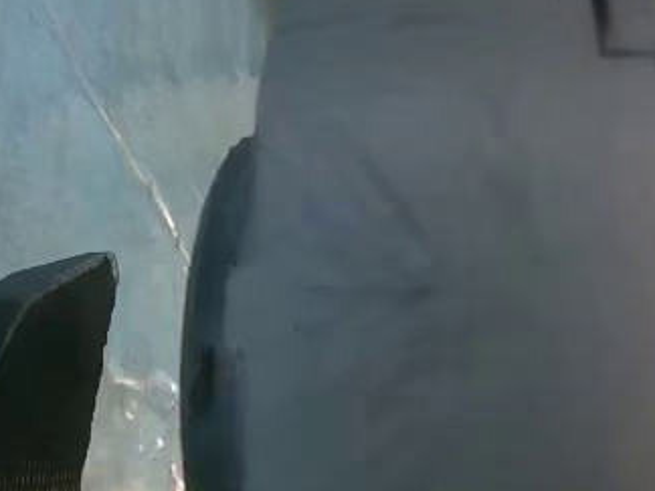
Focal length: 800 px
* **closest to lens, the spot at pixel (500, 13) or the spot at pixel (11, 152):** the spot at pixel (500, 13)
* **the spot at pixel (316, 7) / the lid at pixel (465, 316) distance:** 1.2 inches
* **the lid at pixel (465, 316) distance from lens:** 2.3 inches
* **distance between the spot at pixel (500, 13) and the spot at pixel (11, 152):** 5.3 inches
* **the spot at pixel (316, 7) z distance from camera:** 2.7 inches
